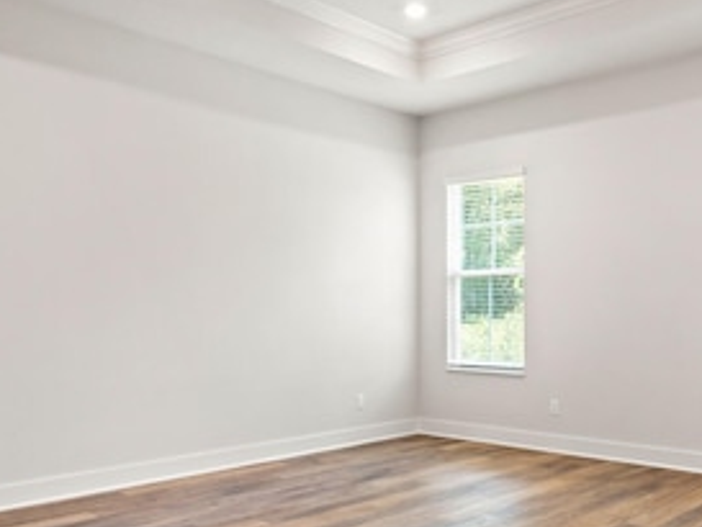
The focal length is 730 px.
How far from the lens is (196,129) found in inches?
215

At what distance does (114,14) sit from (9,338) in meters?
2.02

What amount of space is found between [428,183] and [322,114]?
1.21m

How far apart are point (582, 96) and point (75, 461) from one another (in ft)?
14.3

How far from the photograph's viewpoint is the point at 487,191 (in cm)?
637

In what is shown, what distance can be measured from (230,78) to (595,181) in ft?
9.18

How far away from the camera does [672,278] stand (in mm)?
4908

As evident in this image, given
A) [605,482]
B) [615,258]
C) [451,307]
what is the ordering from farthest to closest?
1. [451,307]
2. [615,258]
3. [605,482]

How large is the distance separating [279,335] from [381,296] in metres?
1.13

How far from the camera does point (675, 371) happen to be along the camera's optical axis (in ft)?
15.9

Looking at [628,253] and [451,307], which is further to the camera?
[451,307]

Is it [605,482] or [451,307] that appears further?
[451,307]

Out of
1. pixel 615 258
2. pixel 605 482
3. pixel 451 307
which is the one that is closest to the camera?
pixel 605 482

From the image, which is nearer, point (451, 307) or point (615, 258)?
point (615, 258)

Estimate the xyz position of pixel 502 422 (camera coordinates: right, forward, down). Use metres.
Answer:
(1.30, 5.98, 1.36)

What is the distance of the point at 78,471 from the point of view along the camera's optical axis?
4.74m

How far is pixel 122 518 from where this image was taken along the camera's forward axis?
4157 millimetres

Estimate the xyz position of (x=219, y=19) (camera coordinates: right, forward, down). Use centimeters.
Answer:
(-75, 485, -148)

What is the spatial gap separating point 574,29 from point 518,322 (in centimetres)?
238

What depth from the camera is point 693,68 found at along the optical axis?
4.89 metres

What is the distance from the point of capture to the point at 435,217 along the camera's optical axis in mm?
6711

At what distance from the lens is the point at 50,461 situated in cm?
464

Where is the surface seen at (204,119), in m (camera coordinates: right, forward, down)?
(-0.97, 5.49, -0.98)
